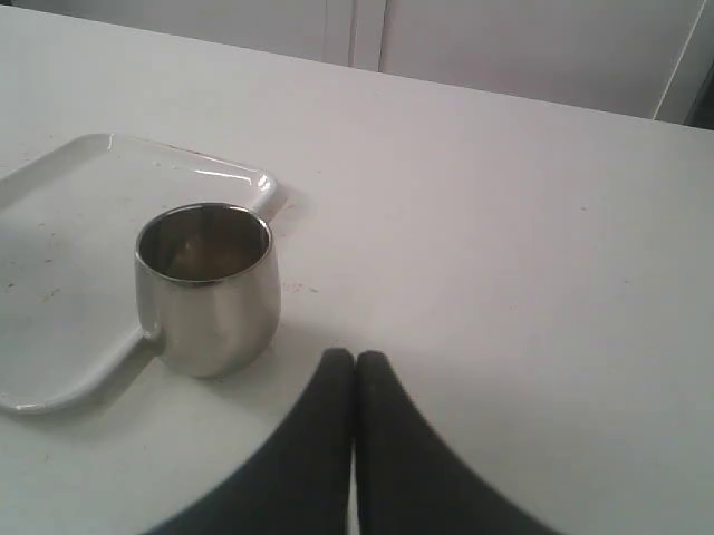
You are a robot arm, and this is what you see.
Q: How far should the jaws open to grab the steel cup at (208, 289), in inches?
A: about 3 in
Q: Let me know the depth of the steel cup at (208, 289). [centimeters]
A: about 28 cm
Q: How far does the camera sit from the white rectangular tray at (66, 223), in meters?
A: about 0.41 m
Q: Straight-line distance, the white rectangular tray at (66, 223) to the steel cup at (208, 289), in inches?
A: about 8 in
